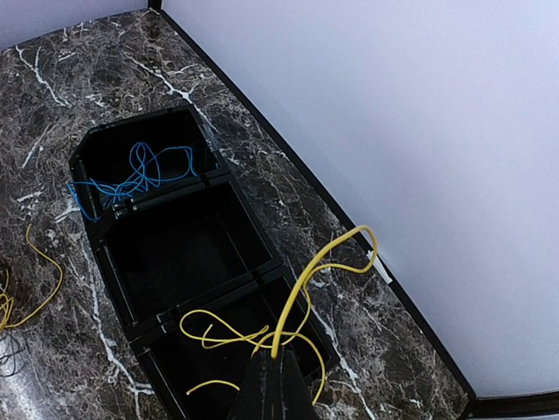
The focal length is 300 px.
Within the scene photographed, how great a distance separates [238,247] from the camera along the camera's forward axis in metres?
0.377

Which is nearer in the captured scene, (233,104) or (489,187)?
(489,187)

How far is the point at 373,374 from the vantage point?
363 mm

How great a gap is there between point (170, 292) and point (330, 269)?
0.222 m

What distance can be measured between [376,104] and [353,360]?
0.345 meters

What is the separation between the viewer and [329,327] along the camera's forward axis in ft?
1.236

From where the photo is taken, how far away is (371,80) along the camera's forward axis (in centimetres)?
35.3

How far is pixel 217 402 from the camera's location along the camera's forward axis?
28.6 cm

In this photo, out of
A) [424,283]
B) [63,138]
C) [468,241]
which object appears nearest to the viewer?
[468,241]

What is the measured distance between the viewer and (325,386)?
33.6cm

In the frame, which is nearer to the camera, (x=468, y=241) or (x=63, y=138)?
(x=468, y=241)

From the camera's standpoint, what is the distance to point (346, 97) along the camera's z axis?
1.296ft

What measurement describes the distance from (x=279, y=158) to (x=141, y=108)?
0.806ft

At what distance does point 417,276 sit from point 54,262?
51.7 centimetres

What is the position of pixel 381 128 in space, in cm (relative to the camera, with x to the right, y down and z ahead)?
(14.9, -11.1, 37.7)

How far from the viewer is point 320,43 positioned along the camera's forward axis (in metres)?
0.381

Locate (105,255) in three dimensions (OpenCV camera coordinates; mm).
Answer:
(-178, 48, 285)

